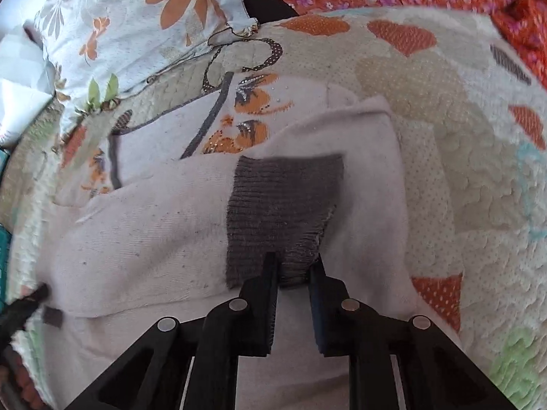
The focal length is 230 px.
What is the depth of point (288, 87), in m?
0.179
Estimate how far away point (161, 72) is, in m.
0.273
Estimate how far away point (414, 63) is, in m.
0.187
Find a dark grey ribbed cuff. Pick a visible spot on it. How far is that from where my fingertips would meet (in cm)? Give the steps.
Where the fingertips would meet: at (292, 262), depth: about 12.9 cm
Dark grey ribbed cuff: at (283, 202), depth: about 13.1 cm
Forward = object depth - fingertip depth = 13.1 - 12.9 = 0.2 cm
Right of the fingertips: about -0.5 cm
Down from the fingertips: about -3.4 cm
Straight-line distance = sqrt(forward^2 + right^2 + down^2) = sqrt(0.2^2 + (-0.5)^2 + (-3.4)^2) = 3.4 cm
